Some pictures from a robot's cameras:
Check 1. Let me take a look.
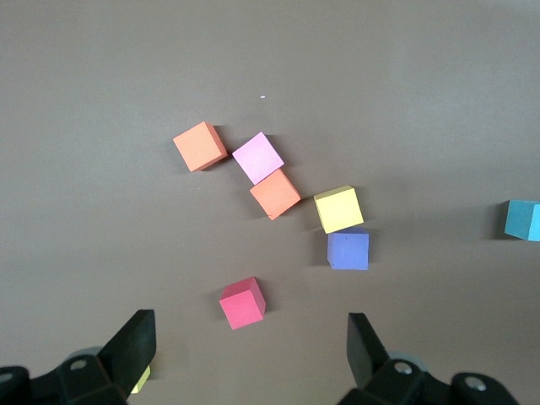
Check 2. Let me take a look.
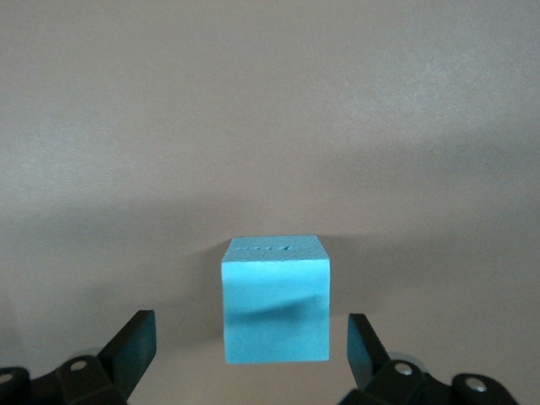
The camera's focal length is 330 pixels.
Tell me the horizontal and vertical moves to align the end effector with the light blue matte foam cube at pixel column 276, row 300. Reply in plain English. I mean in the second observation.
Jog 0.5 inches to the right and 0.5 inches up.
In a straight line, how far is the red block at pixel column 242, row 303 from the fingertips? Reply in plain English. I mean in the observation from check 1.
Close to 16.4 inches.
